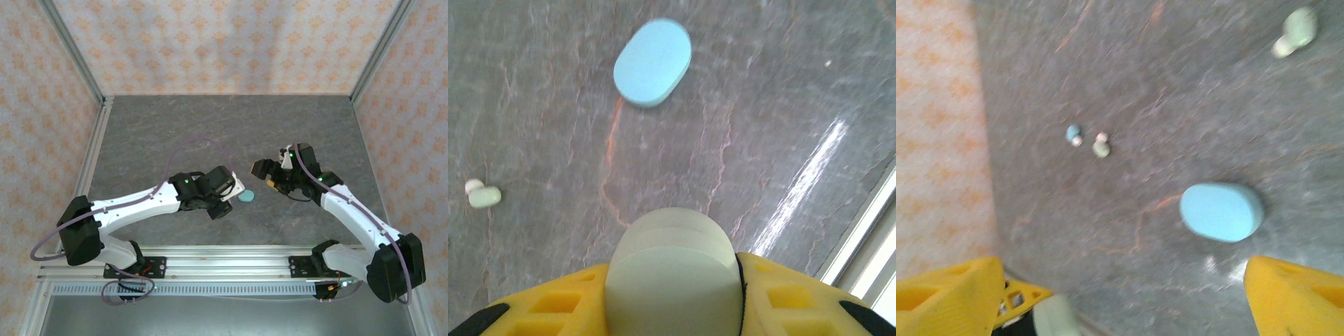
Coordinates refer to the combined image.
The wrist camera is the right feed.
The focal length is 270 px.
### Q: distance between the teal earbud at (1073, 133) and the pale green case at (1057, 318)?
approx. 8.9 inches

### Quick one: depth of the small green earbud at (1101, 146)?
approx. 12.4 inches

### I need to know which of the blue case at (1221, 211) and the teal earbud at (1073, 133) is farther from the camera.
the teal earbud

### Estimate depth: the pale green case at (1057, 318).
approx. 7.2 inches

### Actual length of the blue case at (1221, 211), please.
approx. 2.4 inches

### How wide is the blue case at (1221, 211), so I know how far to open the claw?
approx. 1.7 inches

